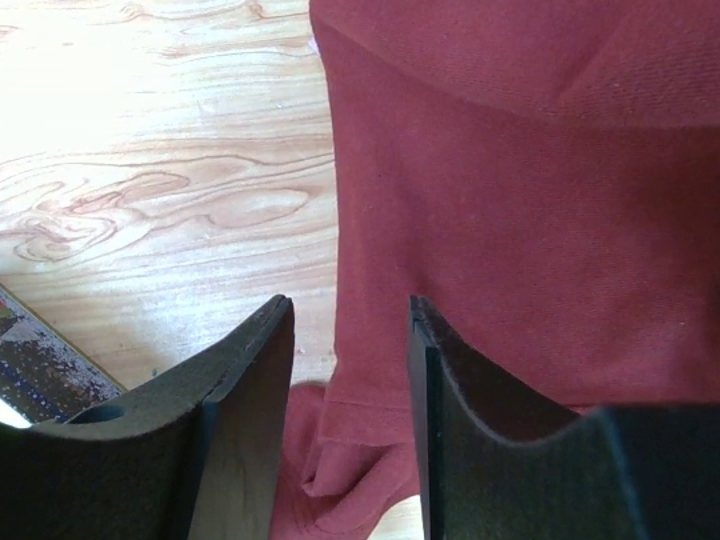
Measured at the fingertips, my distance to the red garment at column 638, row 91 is eight centimetres.
